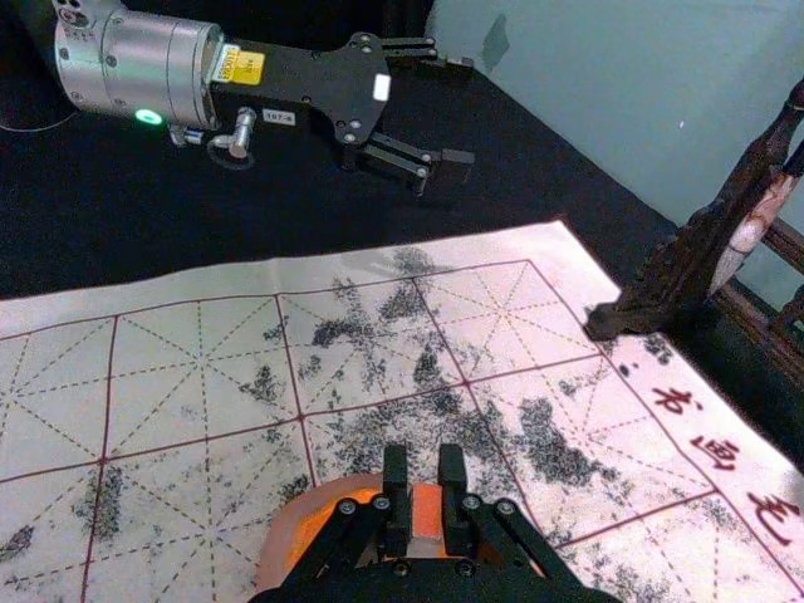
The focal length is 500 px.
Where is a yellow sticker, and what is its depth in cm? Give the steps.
Location: (241, 65)
Edge pixels: (221, 62), (261, 72)
Size in pixels = √((261 − 221)² + (72 − 62)²) = 41 px
Actual size ≈ 2.3 cm
Distance = focal length × actual size / size in pixels = 500 × 2.3 / 41 = 28.0 cm
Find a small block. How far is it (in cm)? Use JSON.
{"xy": [427, 513], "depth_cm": 15.1}
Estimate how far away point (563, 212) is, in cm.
44.0
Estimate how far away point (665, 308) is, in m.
0.32
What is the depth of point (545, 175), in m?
0.49
